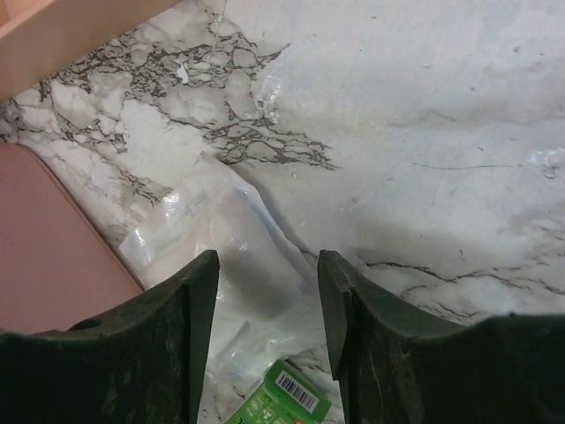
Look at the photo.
(1) I need the distance between the fingertips and the green packet.
Solution: 7.2 cm
